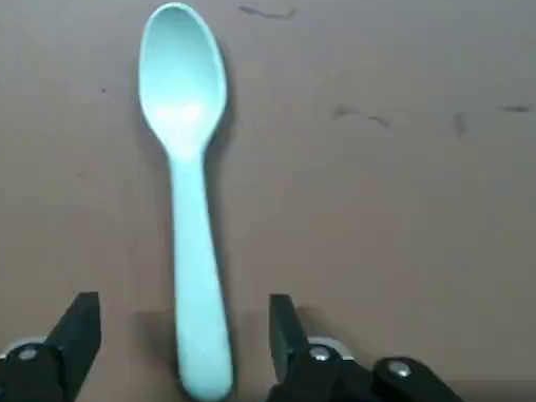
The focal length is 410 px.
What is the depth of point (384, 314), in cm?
15.8
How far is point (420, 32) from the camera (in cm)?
14.6
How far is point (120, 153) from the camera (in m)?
0.169
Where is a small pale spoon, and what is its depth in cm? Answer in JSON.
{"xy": [183, 151], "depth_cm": 15.5}
